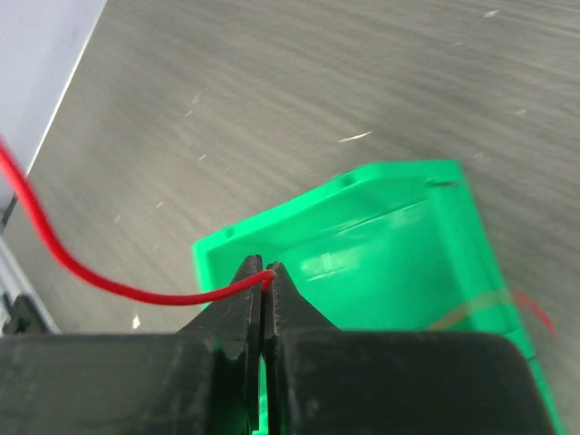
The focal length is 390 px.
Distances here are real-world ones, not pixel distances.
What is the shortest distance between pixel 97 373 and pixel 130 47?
21.14 inches

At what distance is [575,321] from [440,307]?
74mm

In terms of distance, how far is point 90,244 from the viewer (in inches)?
18.43

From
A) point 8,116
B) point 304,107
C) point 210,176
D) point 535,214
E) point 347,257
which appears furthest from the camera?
point 8,116

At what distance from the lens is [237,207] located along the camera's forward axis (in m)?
0.37

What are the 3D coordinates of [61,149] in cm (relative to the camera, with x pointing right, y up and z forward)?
(-31.9, 9.4, 52.9)

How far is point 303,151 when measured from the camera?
1.120 ft

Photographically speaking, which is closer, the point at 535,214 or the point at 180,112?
the point at 535,214

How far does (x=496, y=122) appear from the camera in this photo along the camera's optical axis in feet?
0.89

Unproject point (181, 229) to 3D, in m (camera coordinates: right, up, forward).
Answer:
(-0.111, -0.013, 0.397)

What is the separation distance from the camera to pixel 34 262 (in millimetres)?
523

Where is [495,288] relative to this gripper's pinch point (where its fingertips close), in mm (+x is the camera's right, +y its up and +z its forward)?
(126, -20, 77)

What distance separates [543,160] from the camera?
10.04 inches

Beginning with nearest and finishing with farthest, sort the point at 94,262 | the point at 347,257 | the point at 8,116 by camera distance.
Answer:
the point at 347,257 < the point at 94,262 < the point at 8,116

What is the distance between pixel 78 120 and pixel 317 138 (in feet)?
1.20

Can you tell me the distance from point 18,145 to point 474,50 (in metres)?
0.66

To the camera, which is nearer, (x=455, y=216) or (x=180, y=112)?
(x=455, y=216)

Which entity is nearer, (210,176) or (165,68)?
(210,176)

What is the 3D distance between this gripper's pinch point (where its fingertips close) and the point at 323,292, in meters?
0.17

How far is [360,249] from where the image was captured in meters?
0.30

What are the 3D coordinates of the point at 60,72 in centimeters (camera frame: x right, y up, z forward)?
(-34.8, 22.0, 57.5)

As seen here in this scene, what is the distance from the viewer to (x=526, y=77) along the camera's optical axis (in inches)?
10.50

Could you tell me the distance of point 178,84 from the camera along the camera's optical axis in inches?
16.96

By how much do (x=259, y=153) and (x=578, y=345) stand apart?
0.27m

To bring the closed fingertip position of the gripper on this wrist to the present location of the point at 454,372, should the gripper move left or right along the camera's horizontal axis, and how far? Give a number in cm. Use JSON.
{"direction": "right", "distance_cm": 2.4}

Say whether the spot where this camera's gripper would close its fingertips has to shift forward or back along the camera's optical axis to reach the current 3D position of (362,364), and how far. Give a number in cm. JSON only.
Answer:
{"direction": "back", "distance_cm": 11.5}

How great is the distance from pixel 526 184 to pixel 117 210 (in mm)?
406
